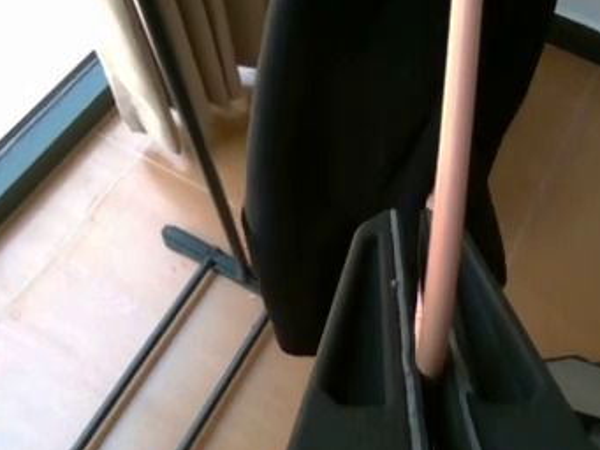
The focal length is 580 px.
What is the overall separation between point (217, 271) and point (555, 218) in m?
0.729

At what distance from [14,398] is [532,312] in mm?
998

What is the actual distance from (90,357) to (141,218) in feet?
1.007

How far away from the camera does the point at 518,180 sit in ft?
4.107

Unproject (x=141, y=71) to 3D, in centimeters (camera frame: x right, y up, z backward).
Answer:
(-28.9, 28.5, -112.4)

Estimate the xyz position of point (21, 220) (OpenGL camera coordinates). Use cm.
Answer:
(-57.8, 0.7, -128.1)

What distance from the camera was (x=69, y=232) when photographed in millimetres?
1261

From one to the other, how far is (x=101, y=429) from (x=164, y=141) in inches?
23.84

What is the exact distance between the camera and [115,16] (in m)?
0.996

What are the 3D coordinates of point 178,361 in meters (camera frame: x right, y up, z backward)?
(-0.227, -0.260, -1.113)

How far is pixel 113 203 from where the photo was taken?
1.292m

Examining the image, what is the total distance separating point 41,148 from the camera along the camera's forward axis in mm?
1317

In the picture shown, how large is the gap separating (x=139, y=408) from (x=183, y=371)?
9.9cm

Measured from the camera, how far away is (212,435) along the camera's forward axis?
41.10 inches

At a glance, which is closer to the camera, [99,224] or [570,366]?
[570,366]

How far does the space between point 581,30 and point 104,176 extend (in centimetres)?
116.6

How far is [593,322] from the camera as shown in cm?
108.4

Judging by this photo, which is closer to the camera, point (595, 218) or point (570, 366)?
point (570, 366)

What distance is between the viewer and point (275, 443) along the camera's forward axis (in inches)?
40.54

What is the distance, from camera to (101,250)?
123.5 cm
